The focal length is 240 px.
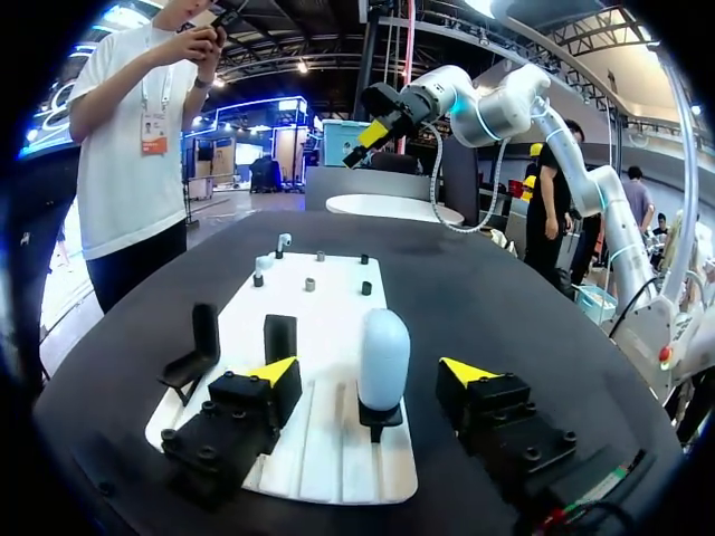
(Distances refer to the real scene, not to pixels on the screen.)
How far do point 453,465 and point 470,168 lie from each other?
106.9 cm

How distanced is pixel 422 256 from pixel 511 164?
18.873 ft

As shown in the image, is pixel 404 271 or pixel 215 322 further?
pixel 404 271

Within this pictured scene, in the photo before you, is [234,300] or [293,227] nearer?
[234,300]

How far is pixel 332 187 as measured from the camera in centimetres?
135.5

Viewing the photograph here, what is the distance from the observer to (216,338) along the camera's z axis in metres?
0.13

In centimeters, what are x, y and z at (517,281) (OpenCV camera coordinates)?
(25.0, 1.4, 33.7)

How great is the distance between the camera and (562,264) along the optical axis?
5.310 feet

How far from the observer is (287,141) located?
205.46 inches

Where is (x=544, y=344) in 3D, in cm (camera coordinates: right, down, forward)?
(18.6, 7.5, 18.9)

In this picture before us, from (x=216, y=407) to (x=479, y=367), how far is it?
178mm

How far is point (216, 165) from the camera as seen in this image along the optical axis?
4.83 metres

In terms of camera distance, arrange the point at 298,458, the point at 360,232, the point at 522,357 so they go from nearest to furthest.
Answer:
the point at 298,458, the point at 522,357, the point at 360,232

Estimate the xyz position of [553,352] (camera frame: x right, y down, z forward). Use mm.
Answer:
(190, 81, 176)

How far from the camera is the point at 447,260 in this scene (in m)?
0.39

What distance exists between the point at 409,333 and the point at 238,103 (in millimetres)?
7437

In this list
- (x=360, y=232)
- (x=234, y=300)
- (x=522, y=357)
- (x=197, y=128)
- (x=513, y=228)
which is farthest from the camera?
(x=197, y=128)

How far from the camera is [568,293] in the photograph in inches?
51.39

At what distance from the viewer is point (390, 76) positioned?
383.8cm

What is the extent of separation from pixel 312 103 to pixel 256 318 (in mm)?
6739

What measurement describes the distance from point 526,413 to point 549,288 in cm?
37.0

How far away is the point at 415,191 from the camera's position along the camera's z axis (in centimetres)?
138.3

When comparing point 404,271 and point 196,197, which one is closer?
point 404,271
